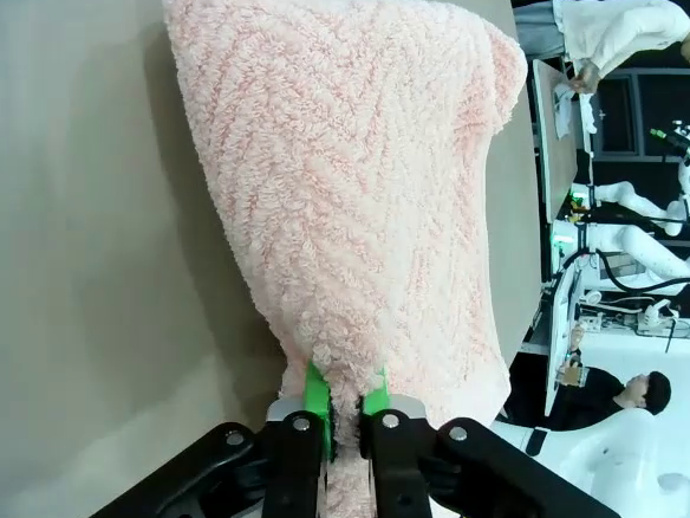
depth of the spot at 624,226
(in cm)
Roughly 141.2cm.
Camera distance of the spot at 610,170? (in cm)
Roughly 339.4cm.
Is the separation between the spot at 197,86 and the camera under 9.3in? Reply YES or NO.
YES.
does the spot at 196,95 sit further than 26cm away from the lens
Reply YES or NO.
NO.
